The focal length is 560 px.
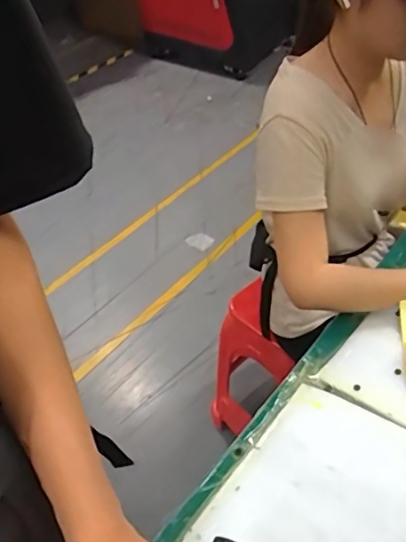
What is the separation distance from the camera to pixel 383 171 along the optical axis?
1.019 metres

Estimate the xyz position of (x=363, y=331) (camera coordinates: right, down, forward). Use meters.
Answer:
(0.252, 0.095, 0.850)

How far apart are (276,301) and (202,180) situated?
1368mm

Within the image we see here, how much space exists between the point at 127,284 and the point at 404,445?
1.662m

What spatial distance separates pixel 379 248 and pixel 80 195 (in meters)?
1.439

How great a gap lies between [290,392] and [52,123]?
56.5cm

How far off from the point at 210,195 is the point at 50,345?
1999 mm

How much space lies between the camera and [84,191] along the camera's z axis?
226.7cm

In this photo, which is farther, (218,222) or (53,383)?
(218,222)

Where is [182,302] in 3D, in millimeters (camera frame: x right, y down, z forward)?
(-73, 118, 2067)

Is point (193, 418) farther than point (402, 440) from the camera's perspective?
Yes

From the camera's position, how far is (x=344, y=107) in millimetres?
878

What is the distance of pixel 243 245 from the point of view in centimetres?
210.3

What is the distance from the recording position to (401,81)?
97.2 cm

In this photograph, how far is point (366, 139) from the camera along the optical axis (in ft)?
3.120

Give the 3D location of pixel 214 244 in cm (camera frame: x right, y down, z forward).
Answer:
(4.9, -9.9, 220.7)

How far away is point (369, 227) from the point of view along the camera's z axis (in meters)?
1.005

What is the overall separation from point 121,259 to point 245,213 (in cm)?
55.5

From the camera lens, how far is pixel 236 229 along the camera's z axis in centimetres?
215.1

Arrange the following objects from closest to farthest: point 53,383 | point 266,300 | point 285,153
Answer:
1. point 53,383
2. point 285,153
3. point 266,300

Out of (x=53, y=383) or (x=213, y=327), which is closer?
(x=53, y=383)

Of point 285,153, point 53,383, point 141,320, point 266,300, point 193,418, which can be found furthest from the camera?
point 141,320

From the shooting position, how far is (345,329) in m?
0.873
